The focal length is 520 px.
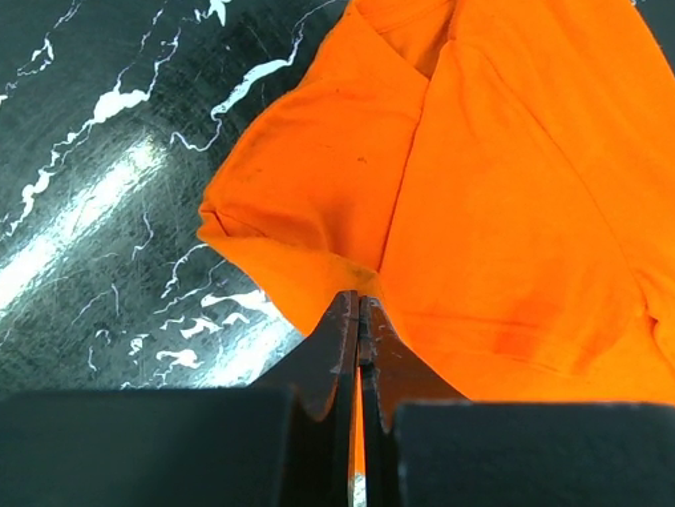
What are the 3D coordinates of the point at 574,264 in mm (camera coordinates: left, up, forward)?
(-145, -7, 308)

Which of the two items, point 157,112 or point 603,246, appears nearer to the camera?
point 157,112

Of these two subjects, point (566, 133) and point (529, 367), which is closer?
point (566, 133)

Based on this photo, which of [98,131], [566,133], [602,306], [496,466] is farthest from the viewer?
[602,306]

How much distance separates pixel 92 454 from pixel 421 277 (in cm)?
26.9

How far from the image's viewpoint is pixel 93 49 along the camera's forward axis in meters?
0.256

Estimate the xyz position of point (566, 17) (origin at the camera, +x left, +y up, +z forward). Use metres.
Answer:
(-0.125, 0.129, 0.273)

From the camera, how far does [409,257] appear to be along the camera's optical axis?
0.955ft

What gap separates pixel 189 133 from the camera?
269 mm

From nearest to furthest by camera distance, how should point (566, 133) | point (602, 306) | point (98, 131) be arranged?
point (98, 131), point (566, 133), point (602, 306)

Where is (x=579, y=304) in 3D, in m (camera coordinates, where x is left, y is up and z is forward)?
(-0.151, -0.031, 0.313)

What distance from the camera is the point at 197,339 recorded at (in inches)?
11.28

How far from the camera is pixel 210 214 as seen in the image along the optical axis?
26.9 centimetres

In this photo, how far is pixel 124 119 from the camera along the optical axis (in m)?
0.263

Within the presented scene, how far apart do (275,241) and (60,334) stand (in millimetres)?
128

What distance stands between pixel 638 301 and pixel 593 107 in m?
0.127

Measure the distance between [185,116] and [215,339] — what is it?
0.392 feet

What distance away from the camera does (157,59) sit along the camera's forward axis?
261mm

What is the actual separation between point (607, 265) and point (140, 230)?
0.273 m

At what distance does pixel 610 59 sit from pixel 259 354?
0.260 metres

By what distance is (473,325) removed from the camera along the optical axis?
30.5 cm

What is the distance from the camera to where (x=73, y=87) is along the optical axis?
0.844ft

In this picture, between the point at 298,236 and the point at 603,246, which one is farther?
the point at 603,246
